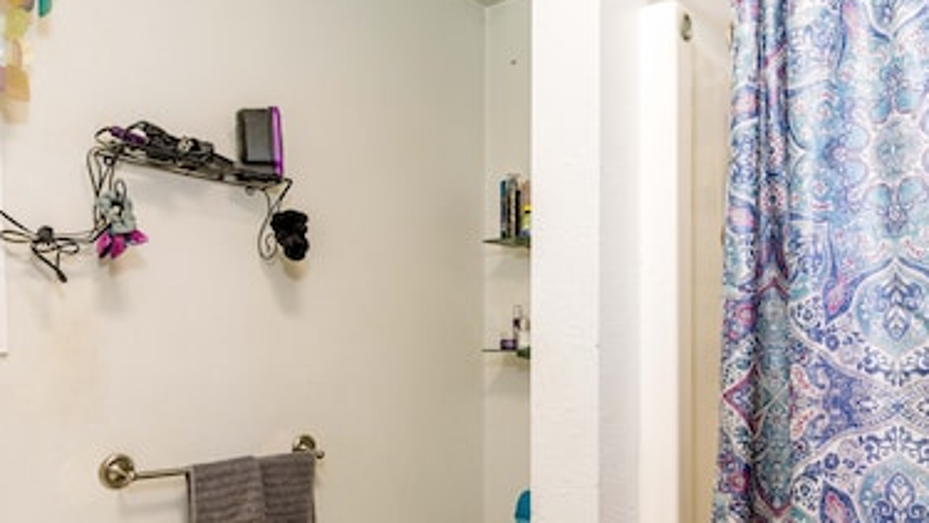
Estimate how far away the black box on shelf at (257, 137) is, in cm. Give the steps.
Opposite edges: (271, 106), (273, 175)
Physical size ~ 17.0 cm
Apparent size = sqrt((273 - 271)**2 + (175 - 106)**2) = 69 px
Focal length ~ 690 px
Distance = focal length * physical size / apparent size = 690 * 17.0 / 69 = 170.0 cm
